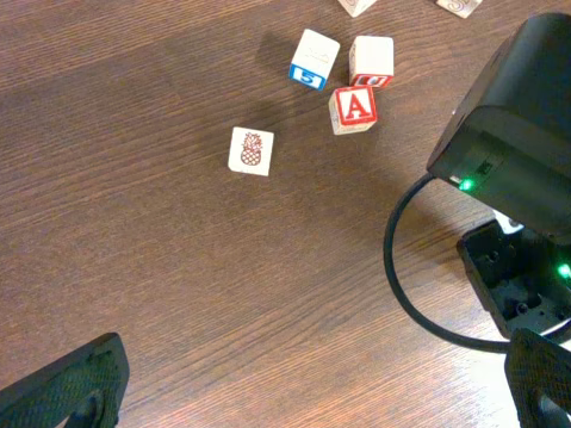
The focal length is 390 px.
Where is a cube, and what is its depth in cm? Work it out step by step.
Pixel: (314, 59)
Endpoints: (303, 84), (323, 35)
Size in pixels = sqrt((323 - 303)**2 + (84 - 35)**2) = 53 px
Real size ~ 4.0 cm
Distance from the camera = focal length * real size / size in pixels = 390 * 4.0 / 53 = 29.4 cm
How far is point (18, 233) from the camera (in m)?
0.29
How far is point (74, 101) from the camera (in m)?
0.30
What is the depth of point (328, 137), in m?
0.33
